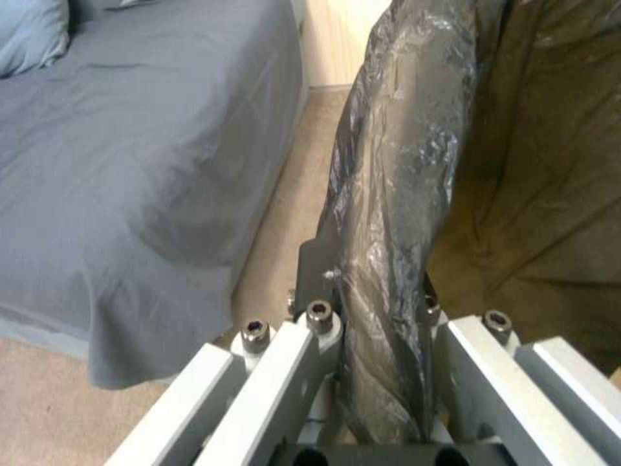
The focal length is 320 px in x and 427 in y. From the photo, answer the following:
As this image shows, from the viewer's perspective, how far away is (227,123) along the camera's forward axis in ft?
1.686

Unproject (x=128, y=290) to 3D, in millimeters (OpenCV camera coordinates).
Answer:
(-208, 42, 362)

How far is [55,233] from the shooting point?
1.230ft

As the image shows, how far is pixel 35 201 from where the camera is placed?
1.398 ft

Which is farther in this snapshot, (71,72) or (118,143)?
(71,72)

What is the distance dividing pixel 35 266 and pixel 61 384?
37.4cm

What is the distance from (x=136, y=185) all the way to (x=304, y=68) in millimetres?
645

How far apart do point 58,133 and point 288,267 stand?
43.6 cm

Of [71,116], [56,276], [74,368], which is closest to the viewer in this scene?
[56,276]

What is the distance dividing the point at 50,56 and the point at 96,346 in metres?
0.697

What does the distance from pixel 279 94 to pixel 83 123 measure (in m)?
0.358

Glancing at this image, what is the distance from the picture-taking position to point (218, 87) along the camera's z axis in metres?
0.515

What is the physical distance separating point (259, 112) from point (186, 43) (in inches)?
7.28

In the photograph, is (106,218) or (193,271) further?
(193,271)

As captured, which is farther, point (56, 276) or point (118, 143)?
point (118, 143)

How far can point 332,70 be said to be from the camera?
0.964 metres

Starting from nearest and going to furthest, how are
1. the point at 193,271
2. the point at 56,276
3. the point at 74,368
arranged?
1. the point at 56,276
2. the point at 193,271
3. the point at 74,368

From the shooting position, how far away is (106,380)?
383mm

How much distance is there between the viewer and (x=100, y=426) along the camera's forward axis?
1.844 feet

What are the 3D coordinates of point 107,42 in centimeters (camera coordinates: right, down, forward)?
(-47.6, -34.6, 73.8)

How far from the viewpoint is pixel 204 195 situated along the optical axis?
1.532ft

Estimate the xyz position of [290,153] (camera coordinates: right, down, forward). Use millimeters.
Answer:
(-57, -178, 873)

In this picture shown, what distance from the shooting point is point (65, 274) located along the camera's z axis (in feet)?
1.150
